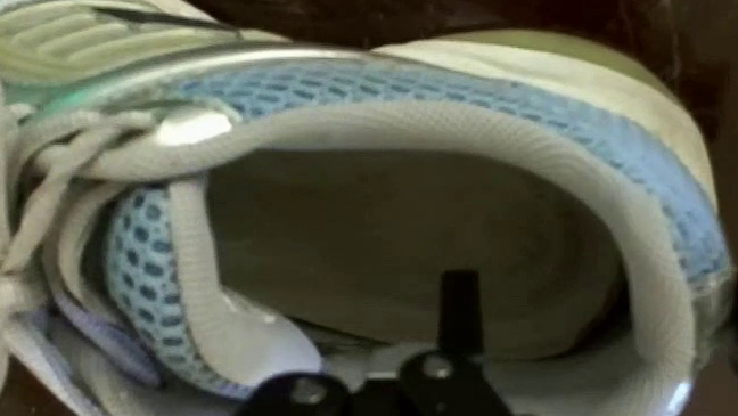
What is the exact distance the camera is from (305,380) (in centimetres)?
11.9

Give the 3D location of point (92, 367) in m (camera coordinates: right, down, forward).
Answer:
(-0.052, 0.031, 0.167)

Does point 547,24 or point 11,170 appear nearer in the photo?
point 11,170

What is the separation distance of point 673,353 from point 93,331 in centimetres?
10.7

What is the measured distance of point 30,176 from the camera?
6.02 inches

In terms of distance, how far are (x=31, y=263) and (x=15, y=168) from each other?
1.8 cm

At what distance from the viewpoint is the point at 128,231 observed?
146 millimetres

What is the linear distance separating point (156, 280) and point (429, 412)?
0.057 m

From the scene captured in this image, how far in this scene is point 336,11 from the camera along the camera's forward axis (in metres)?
0.228

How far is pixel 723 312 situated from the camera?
0.152m

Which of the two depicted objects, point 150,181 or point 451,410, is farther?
point 150,181

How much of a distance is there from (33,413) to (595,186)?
22.5cm

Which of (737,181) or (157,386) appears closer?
(157,386)

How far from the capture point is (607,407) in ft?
0.521

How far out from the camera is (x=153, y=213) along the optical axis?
0.472 feet

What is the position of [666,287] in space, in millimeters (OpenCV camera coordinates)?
(52, 14, 142)

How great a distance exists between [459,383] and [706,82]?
0.137 metres

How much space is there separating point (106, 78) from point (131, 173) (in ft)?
0.075

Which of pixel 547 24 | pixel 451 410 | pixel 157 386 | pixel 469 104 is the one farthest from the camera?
pixel 547 24

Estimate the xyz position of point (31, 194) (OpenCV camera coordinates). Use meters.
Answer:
(-0.058, -0.002, 0.153)

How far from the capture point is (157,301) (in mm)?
146

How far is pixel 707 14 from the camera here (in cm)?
21.1

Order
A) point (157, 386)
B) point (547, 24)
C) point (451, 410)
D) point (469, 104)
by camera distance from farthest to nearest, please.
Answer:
point (547, 24) > point (157, 386) > point (469, 104) > point (451, 410)
